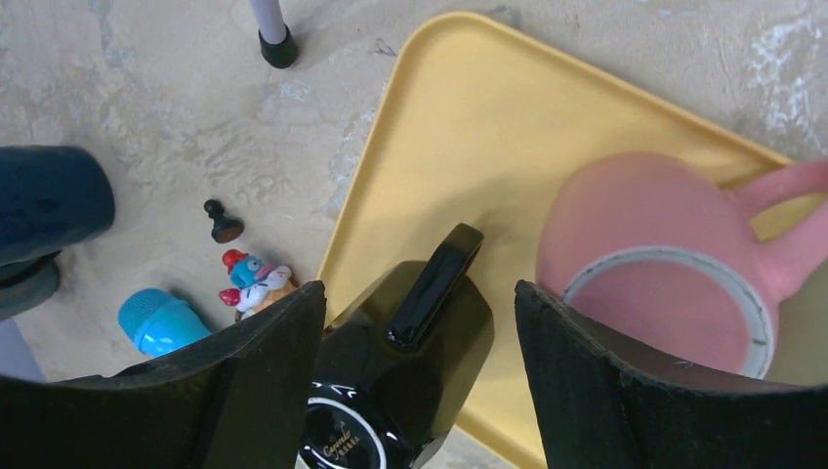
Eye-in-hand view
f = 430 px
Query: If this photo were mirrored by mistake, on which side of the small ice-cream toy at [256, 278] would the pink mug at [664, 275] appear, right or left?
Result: left
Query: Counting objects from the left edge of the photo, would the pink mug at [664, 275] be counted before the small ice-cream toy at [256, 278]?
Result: no
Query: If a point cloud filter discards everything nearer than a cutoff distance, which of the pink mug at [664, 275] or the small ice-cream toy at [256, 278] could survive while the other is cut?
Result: the small ice-cream toy
